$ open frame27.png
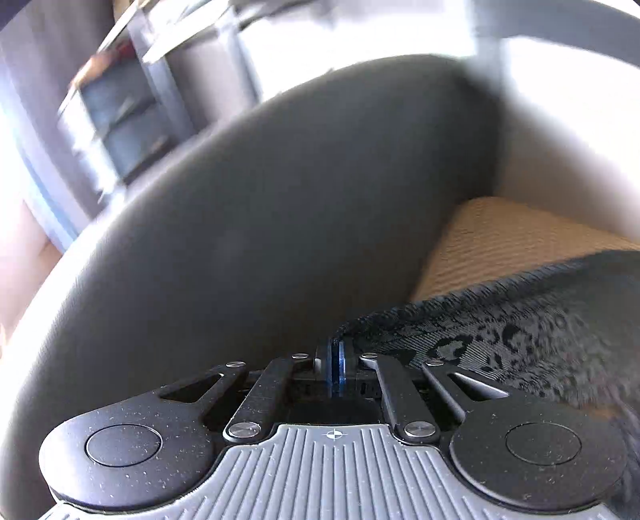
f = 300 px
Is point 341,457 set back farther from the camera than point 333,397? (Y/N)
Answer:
N.
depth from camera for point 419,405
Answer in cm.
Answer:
Around 6.8 cm.
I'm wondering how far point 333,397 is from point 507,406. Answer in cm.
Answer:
Around 5.8 cm.
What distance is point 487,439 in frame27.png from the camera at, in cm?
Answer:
Around 5.1 cm.
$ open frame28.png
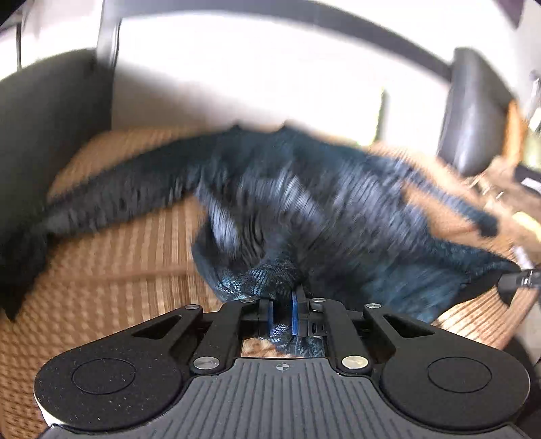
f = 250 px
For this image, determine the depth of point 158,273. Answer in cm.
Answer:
Around 25.2 cm.
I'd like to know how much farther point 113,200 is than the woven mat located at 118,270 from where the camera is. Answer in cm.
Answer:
Around 5.7 cm.
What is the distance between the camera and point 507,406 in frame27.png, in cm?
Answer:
Around 6.1 cm.
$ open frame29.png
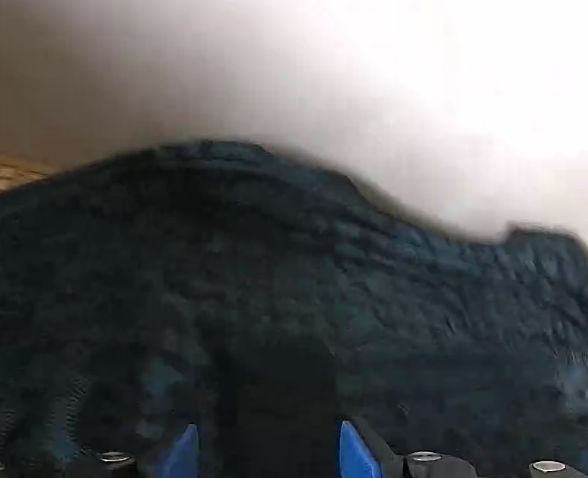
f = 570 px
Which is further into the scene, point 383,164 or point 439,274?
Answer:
Point 383,164.
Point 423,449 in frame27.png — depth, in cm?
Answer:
Around 5.2 cm.
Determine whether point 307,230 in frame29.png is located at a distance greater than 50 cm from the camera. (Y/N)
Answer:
N.
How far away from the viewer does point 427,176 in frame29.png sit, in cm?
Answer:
Around 35.6 cm.
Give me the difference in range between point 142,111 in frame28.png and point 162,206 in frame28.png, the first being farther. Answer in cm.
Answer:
Around 21.9 cm.
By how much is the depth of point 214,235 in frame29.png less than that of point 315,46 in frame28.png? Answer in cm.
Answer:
27.2 cm.
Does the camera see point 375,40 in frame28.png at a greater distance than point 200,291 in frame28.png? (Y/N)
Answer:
Y.
